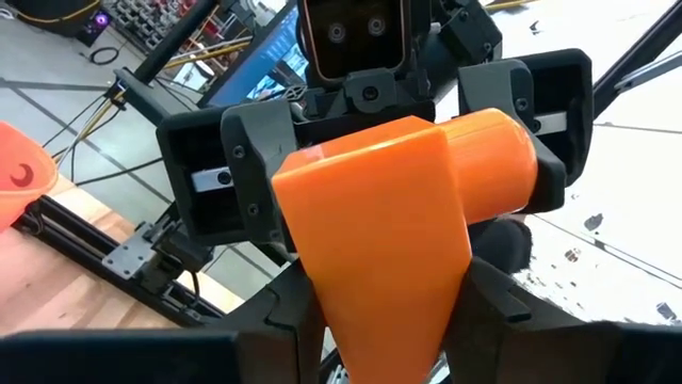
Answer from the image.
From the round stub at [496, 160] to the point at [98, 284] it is 0.63 m.
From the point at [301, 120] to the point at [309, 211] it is 0.09 m.
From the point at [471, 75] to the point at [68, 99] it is 3.43 m.
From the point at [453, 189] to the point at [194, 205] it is 0.12 m.
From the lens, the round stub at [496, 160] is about 0.09 m away.
